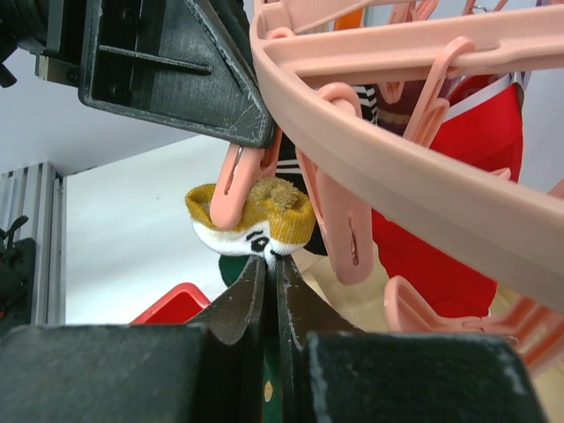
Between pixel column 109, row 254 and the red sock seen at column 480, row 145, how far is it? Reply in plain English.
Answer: It comes to 54.7 cm.
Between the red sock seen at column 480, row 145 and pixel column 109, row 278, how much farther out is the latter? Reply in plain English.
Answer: That's about 32.2 cm.
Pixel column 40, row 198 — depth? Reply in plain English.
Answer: Roughly 65.0 cm from the viewpoint.
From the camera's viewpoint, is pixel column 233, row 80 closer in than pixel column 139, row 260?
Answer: Yes
